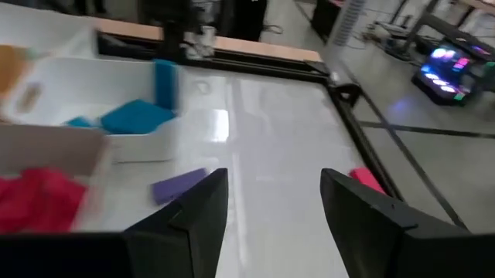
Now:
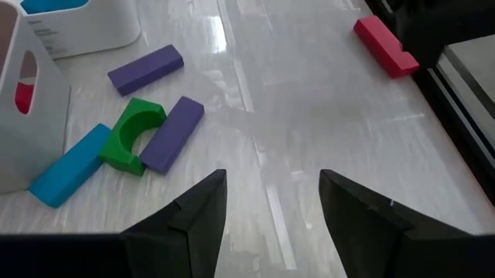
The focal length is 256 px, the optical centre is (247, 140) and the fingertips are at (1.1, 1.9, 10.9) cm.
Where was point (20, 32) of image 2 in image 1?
[104, 150]
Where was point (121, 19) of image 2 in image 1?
[170, 143]
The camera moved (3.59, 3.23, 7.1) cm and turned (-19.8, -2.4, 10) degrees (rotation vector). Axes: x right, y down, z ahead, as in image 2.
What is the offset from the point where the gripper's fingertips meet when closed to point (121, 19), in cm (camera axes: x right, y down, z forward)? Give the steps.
In image 1: (170, 143)
Lens distortion: small
Corrected for the turn = (170, 143) rotated by (19.8, 2.4, -10) degrees = (172, 66)
Parallax in x = 172 - 121 = 51 px
Pixels from centre = 172 - 247 = -75 px
Depth = (focal length * move right - pixels from centre * move ahead) / parallax = (256 * 3.59 - (-75) * 7.1) / 51 = (919.04 - (-532.5)) / 51 = 1451.54 / 51 = 28.5 cm
Right of the camera ~ -14.1 cm
Down from the camera ~ -13.6 cm
Offset = (right, down, depth) - fingertips = (-14.1, -13.6, 28.5) - (1.1, 1.9, 10.9) = (-15.2, -15.5, 17.6) cm
Between the fingers? no
